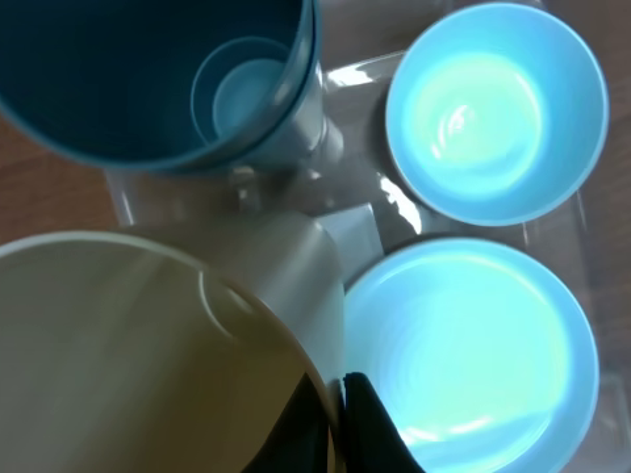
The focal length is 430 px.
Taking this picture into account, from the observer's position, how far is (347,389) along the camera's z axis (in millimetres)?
83

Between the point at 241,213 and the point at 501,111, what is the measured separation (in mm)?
189

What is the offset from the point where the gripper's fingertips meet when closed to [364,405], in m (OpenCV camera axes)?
(0.004, -0.004, -0.021)

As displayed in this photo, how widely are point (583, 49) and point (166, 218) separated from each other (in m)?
0.29

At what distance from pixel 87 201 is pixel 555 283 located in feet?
1.12

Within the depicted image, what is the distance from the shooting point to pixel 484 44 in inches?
9.55

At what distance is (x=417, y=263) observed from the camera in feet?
0.93

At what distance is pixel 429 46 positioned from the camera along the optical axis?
0.785 ft

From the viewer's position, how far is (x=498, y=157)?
0.834 ft

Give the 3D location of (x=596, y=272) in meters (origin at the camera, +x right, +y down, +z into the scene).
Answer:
(0.206, 0.027, 0.299)

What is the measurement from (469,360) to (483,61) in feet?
0.66

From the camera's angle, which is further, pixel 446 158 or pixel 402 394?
pixel 402 394

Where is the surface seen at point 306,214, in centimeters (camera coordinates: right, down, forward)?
(-0.6, -1.6, 31.7)

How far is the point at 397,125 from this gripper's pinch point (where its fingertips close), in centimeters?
18.6

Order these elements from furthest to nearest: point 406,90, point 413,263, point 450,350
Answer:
point 450,350 → point 413,263 → point 406,90

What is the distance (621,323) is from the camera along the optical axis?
0.30 metres

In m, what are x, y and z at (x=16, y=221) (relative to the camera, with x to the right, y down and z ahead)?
(-0.231, -0.012, 0.341)

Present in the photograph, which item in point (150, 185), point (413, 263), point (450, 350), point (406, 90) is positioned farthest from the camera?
point (150, 185)

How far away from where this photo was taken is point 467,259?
279 millimetres

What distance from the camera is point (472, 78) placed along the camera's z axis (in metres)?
0.25

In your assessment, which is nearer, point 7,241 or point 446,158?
point 446,158

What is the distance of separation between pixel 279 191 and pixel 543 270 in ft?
0.62

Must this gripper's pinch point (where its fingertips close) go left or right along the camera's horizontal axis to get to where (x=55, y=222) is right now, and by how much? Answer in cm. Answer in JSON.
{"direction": "left", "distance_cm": 20.4}

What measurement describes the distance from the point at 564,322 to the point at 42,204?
0.39m

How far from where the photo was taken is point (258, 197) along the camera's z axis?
1.048 feet

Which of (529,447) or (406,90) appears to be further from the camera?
(529,447)

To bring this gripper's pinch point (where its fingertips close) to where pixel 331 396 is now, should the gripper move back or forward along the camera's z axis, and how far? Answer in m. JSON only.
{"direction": "back", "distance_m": 0.017}
